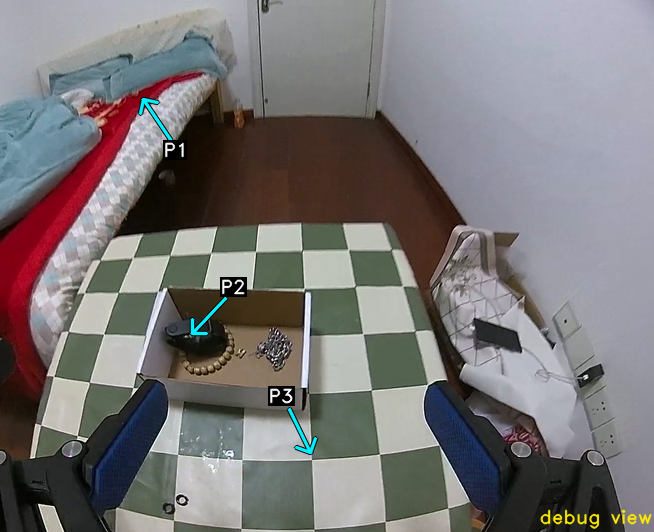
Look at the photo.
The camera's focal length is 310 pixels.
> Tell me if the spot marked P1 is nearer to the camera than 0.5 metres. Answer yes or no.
no
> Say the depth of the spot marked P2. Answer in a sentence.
The depth is 0.318 metres.
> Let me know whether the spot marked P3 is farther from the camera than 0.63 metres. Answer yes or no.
no
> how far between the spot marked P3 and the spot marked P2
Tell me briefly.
Roughly 0.186 metres in a straight line.
